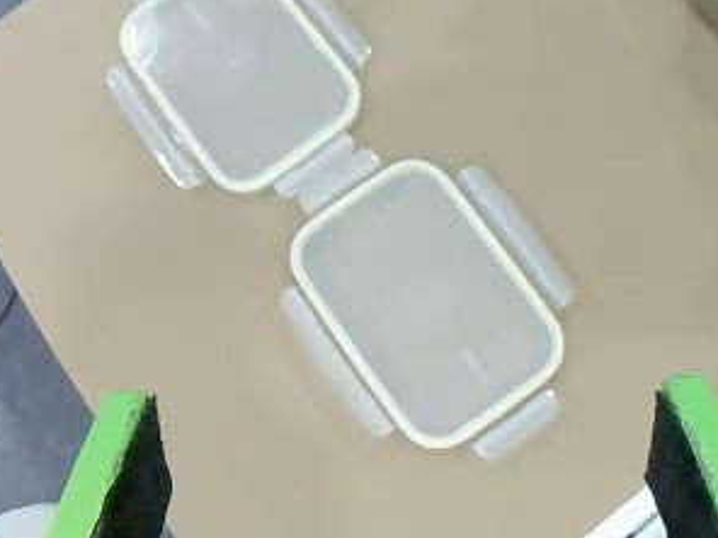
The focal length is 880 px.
Question: 30cm — is point (418,296) closer than that to the camera? (Y/N)
Answer: N

Question: Measure the straight-line distance from point (66,325) to point (510,510). In centimetres, please.
Answer: 34.5cm

Question: Calculate the distance from point (183,149) to point (418,296). In centimetres, please.
Answer: 20.6cm

Question: What depth does the camera see point (510,510) at, in centimetres?
Answer: 58.5cm

